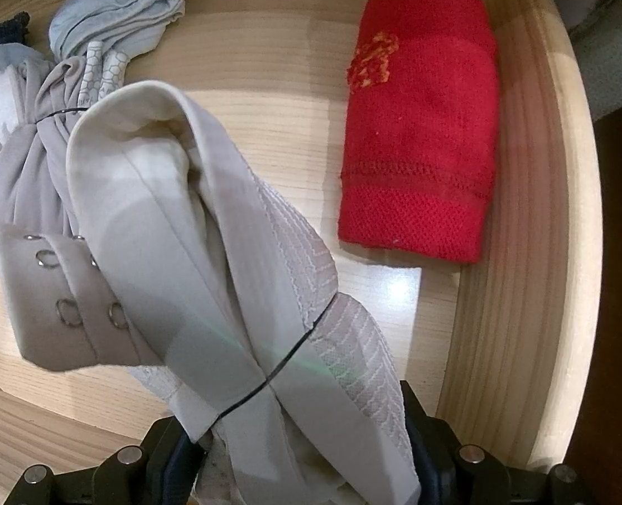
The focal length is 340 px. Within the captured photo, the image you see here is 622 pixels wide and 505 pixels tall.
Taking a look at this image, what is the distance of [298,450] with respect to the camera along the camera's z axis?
0.07m

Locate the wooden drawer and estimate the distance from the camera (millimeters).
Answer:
(514,311), 103 millimeters

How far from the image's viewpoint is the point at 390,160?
0.390 feet

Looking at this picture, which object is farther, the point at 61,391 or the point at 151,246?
the point at 61,391

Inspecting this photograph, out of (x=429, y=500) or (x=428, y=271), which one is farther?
(x=428, y=271)

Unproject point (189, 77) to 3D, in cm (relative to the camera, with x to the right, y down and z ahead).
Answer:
(-6.0, -9.3, 15.2)

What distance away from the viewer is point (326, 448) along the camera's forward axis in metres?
0.07

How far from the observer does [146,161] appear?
0.07 meters

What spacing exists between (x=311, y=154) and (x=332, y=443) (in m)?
0.12

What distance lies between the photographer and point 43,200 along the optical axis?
0.12 meters

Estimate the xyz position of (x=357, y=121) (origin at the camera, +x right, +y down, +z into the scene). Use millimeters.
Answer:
(18, -52, 127)

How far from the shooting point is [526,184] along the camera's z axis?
0.10 metres

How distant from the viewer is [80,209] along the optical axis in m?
0.06

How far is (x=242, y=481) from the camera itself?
0.234 feet

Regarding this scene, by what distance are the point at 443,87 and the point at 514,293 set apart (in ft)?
0.26

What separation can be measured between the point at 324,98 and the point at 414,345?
122 mm

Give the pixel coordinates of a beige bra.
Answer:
(201,233)
